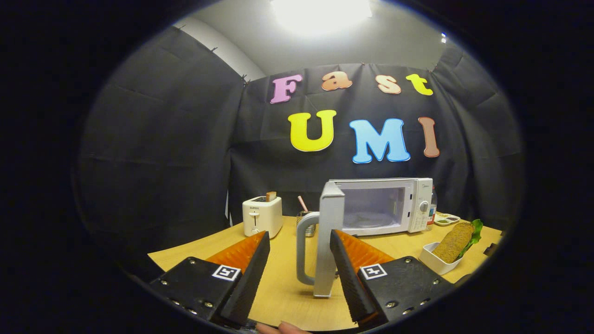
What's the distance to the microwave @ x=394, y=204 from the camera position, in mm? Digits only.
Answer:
550
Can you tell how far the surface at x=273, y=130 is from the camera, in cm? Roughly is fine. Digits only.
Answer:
100
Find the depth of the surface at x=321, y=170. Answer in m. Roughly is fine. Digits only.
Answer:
0.89
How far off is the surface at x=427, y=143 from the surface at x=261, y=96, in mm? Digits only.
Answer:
1309
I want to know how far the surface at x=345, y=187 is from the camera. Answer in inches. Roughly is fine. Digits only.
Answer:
20
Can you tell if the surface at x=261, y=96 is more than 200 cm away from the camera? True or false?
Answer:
false
